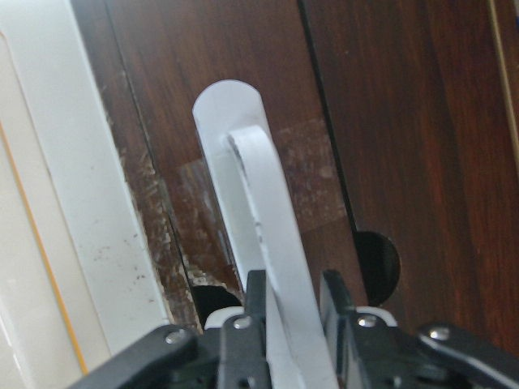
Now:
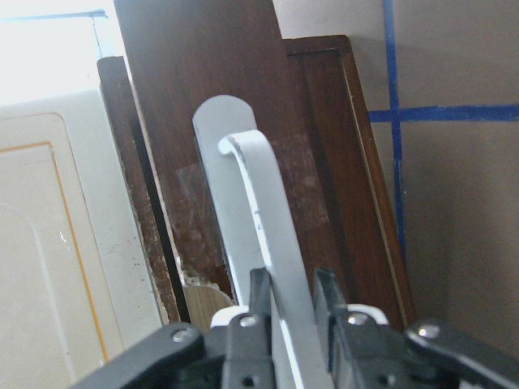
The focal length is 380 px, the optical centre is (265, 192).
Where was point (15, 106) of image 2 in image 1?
out of view
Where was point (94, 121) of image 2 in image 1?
[57, 39]
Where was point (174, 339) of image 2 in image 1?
on the gripper
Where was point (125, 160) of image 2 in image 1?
[111, 106]
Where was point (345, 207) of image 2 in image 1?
[476, 181]
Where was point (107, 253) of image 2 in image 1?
[92, 260]
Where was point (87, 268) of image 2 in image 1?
[61, 285]
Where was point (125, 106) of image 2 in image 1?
[106, 11]
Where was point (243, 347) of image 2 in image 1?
on the gripper
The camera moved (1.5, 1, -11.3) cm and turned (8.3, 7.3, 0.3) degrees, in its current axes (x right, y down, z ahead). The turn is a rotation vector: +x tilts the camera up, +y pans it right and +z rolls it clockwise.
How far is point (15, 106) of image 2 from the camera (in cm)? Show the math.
Same point in image 1: out of view, so can't triangulate
Depth by eye ~ 24.2 cm
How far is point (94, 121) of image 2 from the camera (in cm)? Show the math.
Same point in image 1: (57, 39)
Lens distortion: small
Corrected for the turn = (57, 39) rotated by (-8.3, -7.3, -0.3) degrees = (1, 92)
Disparity in x = 1 - 94 = -93 px
Pixels from centre = 1 - 265 = -264 px
Depth = (focal length * move right - pixels from centre * move ahead) / disparity = (380 * 1.5 - (-264) * (-11.3)) / (-93) = (570 - 2983.2) / (-93) = -2413.2 / (-93) = 25.9 cm
